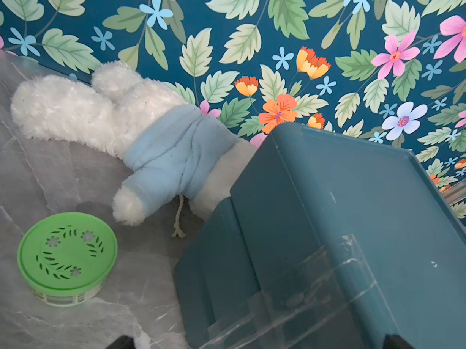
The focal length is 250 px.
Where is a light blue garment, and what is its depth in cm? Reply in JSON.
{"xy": [173, 156], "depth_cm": 28.9}
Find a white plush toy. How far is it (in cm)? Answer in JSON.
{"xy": [128, 116], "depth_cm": 28.5}
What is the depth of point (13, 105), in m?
0.263
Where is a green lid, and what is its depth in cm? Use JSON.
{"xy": [67, 250], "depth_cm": 21.3}
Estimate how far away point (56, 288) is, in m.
0.197
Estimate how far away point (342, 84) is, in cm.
45.5
